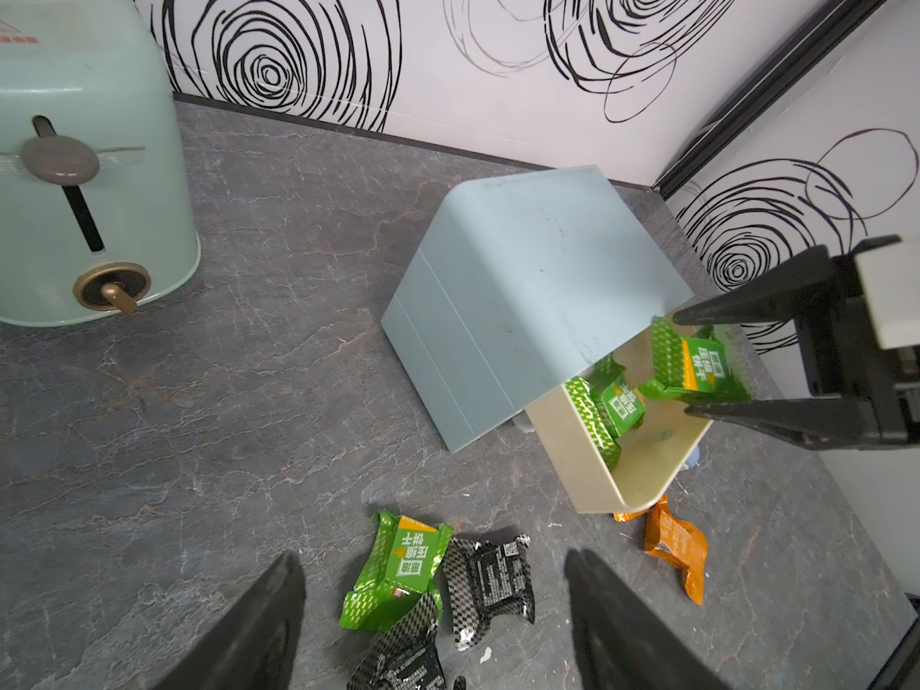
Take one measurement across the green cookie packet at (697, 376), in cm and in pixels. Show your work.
Actual size ≈ 4.2 cm
Opposite edges: (692, 401), (706, 337)
Size in pixels = √((706 - 692)² + (401 - 337)²) = 66 px
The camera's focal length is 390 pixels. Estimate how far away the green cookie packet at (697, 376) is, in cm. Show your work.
Distance = focal length × actual size / size in pixels = 390 × 4.2 / 66 = 24.8 cm
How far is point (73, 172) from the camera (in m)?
0.163
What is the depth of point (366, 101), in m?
0.497
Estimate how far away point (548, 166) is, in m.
0.685
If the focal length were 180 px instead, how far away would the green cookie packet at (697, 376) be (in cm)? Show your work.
Distance = focal length × actual size / size in pixels = 180 × 4.2 / 66 = 11.5 cm
